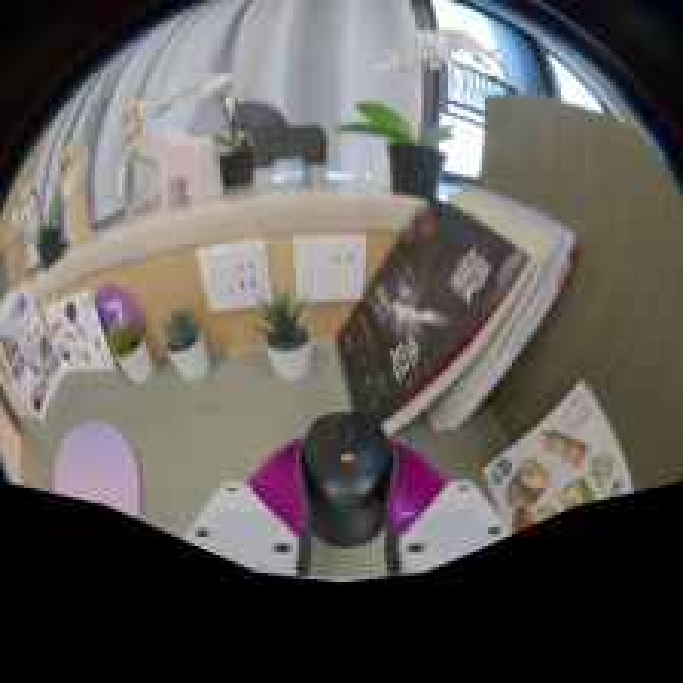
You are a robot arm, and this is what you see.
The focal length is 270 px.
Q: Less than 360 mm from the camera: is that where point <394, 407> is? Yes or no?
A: Yes.
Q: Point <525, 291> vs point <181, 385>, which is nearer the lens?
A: Point <525, 291> is closest.
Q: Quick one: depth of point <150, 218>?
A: Roughly 283 mm from the viewpoint.
